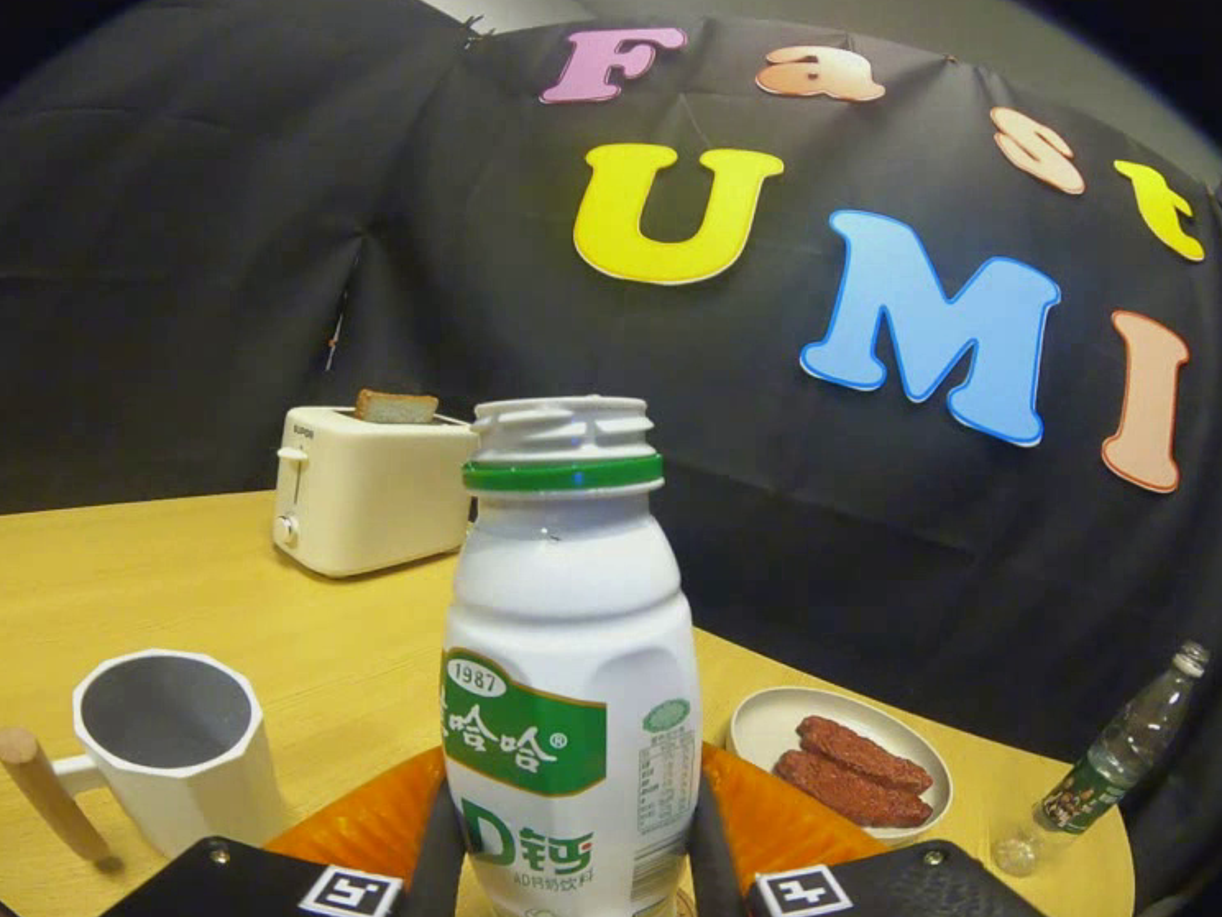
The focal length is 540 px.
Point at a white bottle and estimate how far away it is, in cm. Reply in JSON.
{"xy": [572, 613], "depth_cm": 8.7}
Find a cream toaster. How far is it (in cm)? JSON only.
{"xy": [367, 490], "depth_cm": 53.9}
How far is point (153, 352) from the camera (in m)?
0.710
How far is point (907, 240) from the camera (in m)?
0.559
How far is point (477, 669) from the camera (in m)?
0.091
